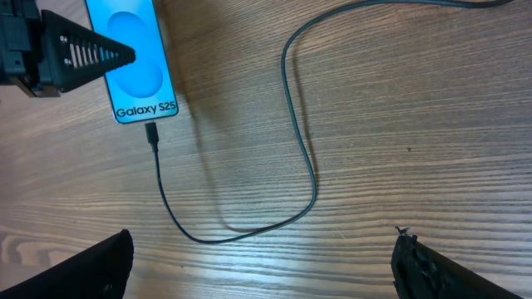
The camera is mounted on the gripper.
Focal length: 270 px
Q1. what's the forward distance to the phone from the fingertips along the approach axis
Measure in cm. Just the number.
A1. 24.7

Q2. Please give the horizontal and the vertical move that line up the jaws with the phone. Measure in cm. Just the number. Use signs: + is right and up.
A2. -15.3, +7.8

